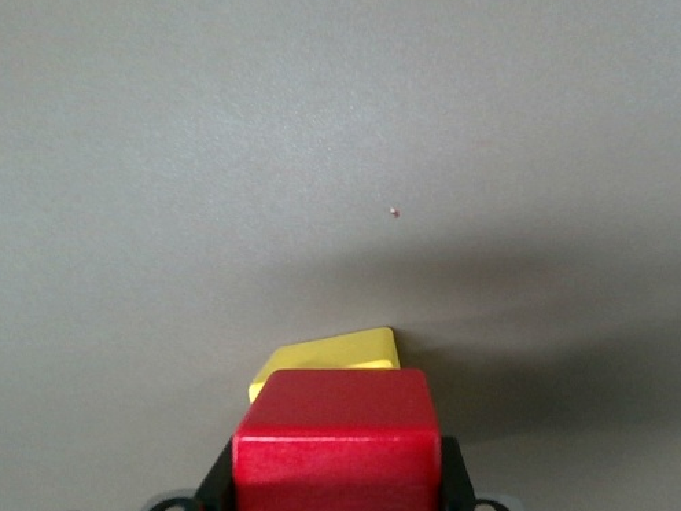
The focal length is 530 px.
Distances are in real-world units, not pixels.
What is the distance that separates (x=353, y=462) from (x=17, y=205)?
0.185 metres

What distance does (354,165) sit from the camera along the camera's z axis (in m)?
0.212

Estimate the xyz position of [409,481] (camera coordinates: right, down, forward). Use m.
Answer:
(0.016, 0.053, 0.123)

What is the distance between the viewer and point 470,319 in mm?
215

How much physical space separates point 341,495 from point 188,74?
0.166 metres

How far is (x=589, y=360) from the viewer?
0.213m

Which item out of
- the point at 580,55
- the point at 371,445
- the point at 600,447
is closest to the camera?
the point at 371,445

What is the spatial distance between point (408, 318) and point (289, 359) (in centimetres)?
5.1

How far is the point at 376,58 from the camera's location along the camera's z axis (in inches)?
8.08

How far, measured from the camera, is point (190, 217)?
0.221m

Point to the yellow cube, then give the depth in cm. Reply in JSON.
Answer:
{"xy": [326, 357], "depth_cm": 20.0}

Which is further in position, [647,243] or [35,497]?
[35,497]

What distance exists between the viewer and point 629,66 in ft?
0.642

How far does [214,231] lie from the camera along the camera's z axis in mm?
221

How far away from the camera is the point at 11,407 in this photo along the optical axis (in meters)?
0.241

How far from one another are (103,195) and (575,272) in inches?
7.66

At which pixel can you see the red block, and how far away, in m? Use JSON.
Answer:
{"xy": [334, 478], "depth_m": 0.124}

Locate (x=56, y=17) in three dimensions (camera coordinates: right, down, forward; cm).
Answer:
(-11.0, -9.3, 21.5)

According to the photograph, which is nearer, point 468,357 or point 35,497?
point 468,357
